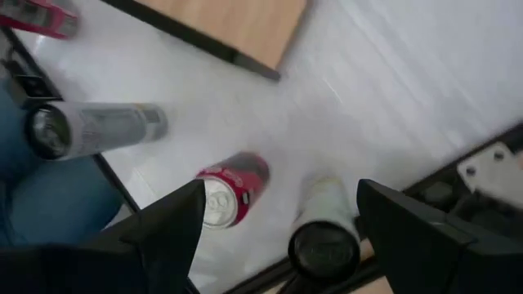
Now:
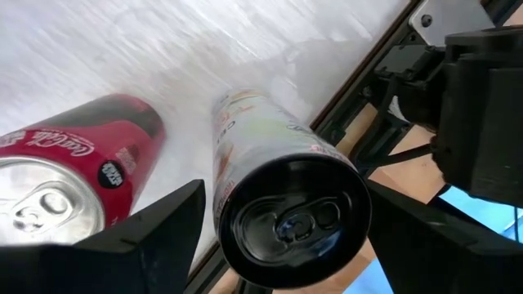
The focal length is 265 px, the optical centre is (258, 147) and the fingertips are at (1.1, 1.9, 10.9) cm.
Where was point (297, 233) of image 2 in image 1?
[322, 259]
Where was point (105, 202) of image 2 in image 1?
[239, 209]
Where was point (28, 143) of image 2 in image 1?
[222, 173]
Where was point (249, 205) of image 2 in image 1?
[304, 238]
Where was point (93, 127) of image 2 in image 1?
[243, 172]
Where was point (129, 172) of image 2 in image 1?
[250, 199]
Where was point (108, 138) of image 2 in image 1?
[248, 180]
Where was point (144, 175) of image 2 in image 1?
[253, 203]
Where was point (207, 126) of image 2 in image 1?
[296, 187]
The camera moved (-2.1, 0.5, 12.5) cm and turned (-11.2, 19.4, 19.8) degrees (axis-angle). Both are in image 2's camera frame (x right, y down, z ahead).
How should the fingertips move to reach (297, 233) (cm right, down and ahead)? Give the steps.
In image 1: (322, 259)
Lens distortion: small
Without the rotation = (322, 259) rotated by (11.2, -19.4, -19.8) degrees = (254, 189)
Shift in y = 189 - 233 = -44 px
Pixels from centre = 189 - 147 = 42 px
Depth = (focal length * move down - pixels from centre * move ahead) / shift = (265 * 0.5 - 42 * 12.5) / (-44) = (132.5 - 525) / (-44) = -392.5 / (-44) = 8.9 cm
Right of the camera = (x - centre x) * depth / focal length = (297 - 258) * 8.9 / 265 = 1.3 cm
Down from the camera = (y - centre y) * depth / focal length = (233 - 147) * 8.9 / 265 = 2.9 cm
Offset = (right, down, depth) - fingertips = (1.3, 2.9, 8.9) - (1.1, 1.9, 10.9) = (0.2, 1.0, -2.0) cm
Is that point where the fingertips would close? yes
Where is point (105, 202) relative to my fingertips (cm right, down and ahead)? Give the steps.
In image 1: (239, 209)
Lens distortion: small
Without the rotation = (239, 209) rotated by (11.2, -19.4, -19.8) degrees = (161, 178)
Shift in x = 161 - 105 = 56 px
Pixels from centre = 161 - 258 = -97 px
Depth = (focal length * move right - pixels from centre * move ahead) / shift = (265 * (-2.1) - (-97) * 12.5) / 56 = (-556.5 - (-1212.5)) / 56 = 656 / 56 = 11.7 cm
Right of the camera = (x - centre x) * depth / focal length = (105 - 258) * 11.7 / 265 = -6.8 cm
Down from the camera = (y - centre y) * depth / focal length = (202 - 147) * 11.7 / 265 = 2.4 cm
Offset = (right, down, depth) - fingertips = (-6.8, 2.4, 11.7) - (1.1, 1.9, 10.9) = (-7.9, 0.5, 0.8) cm
Is that point where the fingertips would close? no
